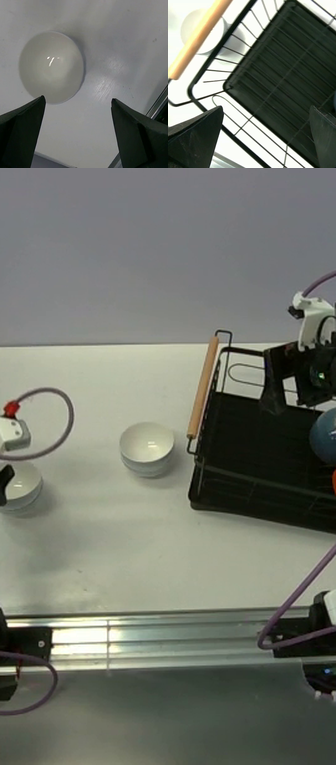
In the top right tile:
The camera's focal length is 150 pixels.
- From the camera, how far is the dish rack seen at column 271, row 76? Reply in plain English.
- From the viewpoint of this photo, the dish rack seen at column 271, row 76 is 40.2 centimetres away.
